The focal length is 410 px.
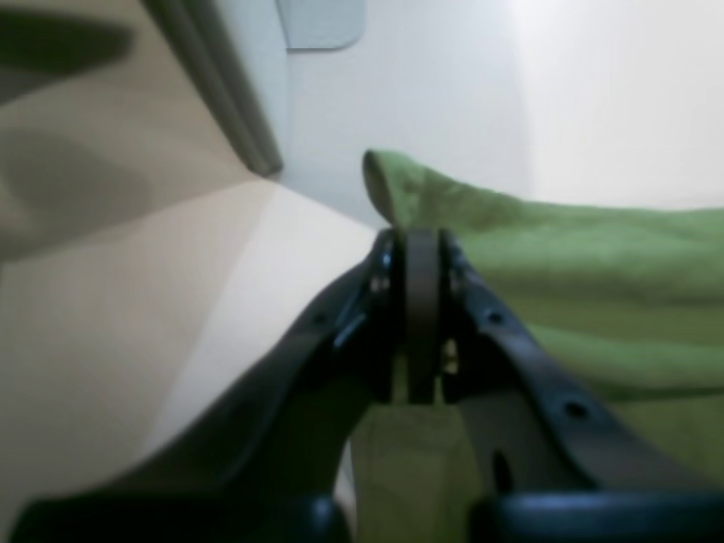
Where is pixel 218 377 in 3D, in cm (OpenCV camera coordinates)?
(-8.6, 6.5, 26.2)

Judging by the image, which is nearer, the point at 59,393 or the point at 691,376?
the point at 691,376

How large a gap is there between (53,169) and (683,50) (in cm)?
47.1

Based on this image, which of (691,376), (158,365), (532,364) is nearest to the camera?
(532,364)

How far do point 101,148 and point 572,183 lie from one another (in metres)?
0.334

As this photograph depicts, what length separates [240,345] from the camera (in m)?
0.266

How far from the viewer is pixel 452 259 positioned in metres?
0.105

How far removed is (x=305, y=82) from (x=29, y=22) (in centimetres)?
23.0

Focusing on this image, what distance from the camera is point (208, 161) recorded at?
12.00 inches

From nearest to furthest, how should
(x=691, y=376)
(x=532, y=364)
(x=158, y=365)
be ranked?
(x=532, y=364) < (x=691, y=376) < (x=158, y=365)

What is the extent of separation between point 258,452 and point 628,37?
380 millimetres

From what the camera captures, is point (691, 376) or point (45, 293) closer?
point (691, 376)

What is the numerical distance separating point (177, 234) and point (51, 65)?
0.587ft

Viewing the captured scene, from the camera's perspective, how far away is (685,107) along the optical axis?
27.3 cm

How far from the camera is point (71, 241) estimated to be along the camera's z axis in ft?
0.982

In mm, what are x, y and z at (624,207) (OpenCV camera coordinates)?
(180, -44, 260)

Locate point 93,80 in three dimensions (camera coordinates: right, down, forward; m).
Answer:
(-0.199, -0.143, 0.333)

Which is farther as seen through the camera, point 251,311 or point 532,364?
point 251,311

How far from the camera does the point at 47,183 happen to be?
313mm

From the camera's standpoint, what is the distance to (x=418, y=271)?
0.102 m

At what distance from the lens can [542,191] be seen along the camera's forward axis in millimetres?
270

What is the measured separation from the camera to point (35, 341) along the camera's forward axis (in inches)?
11.14

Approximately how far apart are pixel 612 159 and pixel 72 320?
377mm
